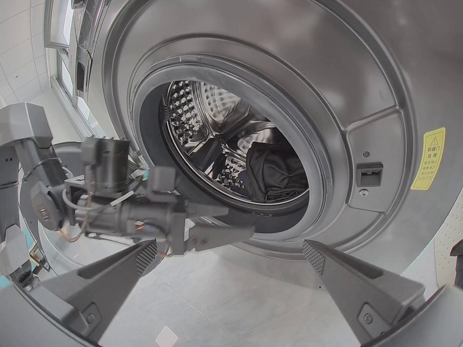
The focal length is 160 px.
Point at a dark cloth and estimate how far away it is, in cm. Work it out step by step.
Location: (274, 171)
Edges: (274, 201), (279, 145)
Apparent size = sqrt((279 - 274)^2 + (201 - 145)^2) = 56 px
Physical size: about 12.3 cm
Depth = focal length * physical size / apparent size = 160 * 12.3 / 56 = 35.1 cm
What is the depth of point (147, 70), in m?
0.148
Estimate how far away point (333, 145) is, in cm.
10.8
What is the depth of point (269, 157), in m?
0.330
